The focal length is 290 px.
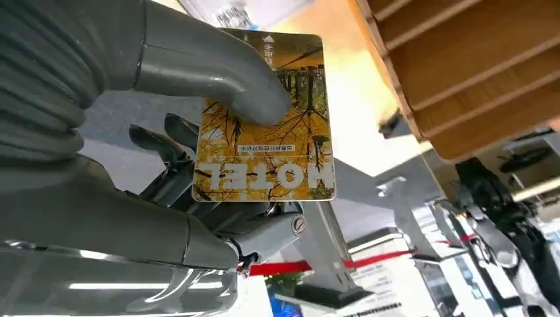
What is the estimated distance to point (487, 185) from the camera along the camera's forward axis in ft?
5.78

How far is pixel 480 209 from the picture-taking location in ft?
5.50

